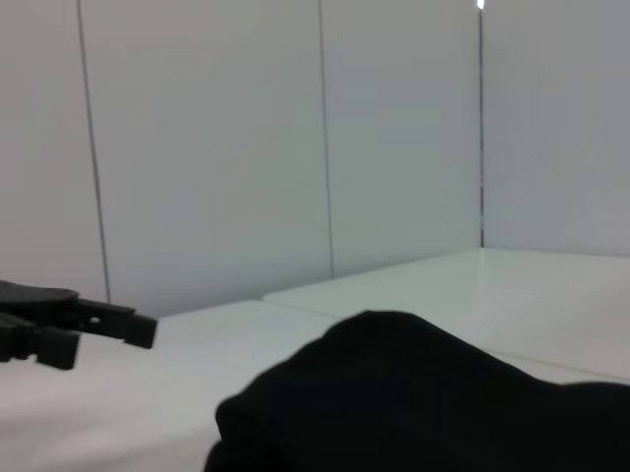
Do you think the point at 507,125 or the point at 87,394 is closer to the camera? The point at 87,394.
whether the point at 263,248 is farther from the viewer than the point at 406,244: No.
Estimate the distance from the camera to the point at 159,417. 48.8 cm.
